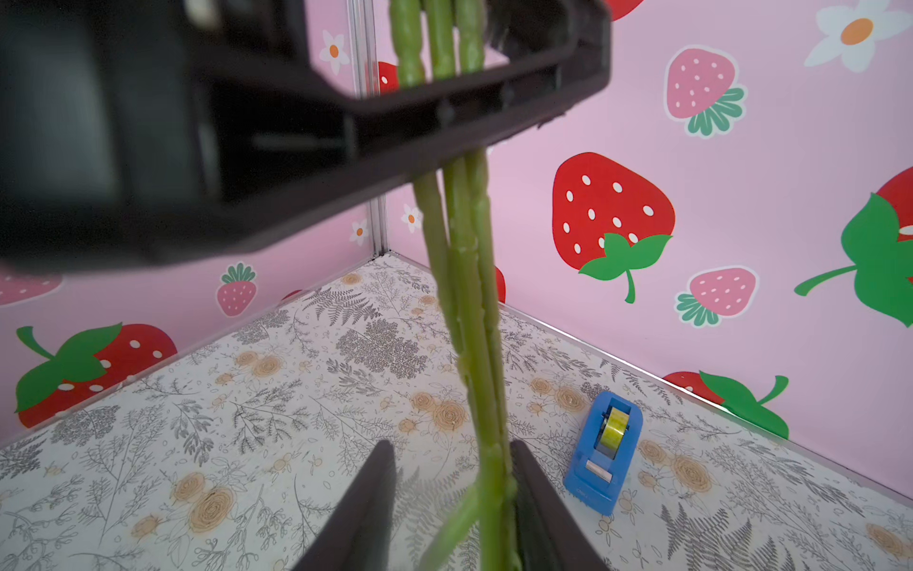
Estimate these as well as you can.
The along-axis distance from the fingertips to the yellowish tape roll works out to 7.3 inches.
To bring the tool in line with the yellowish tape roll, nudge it right.
